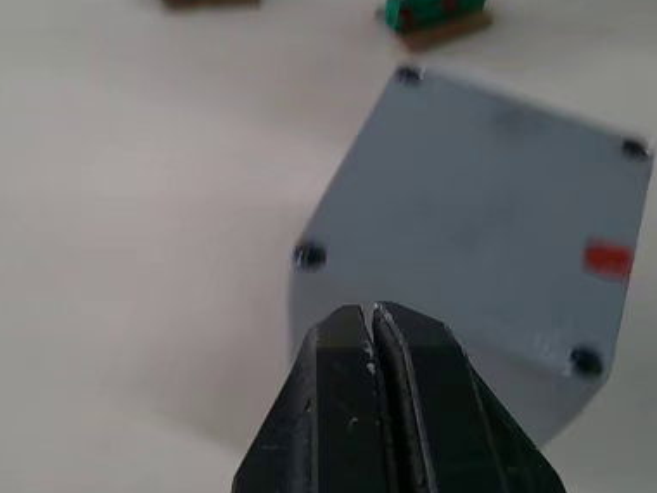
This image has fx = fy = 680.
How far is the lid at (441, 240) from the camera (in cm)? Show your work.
Real size ≈ 7.0 cm
Opposite edges: (321, 200), (624, 301)
Size in pixels = √((624 - 321)² + (301 - 200)²) = 319 px
Depth = focal length × real size / size in pixels = 680 × 7.0 / 319 = 14.9 cm
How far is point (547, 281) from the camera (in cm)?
14.4
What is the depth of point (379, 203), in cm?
15.2
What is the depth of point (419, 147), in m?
0.162
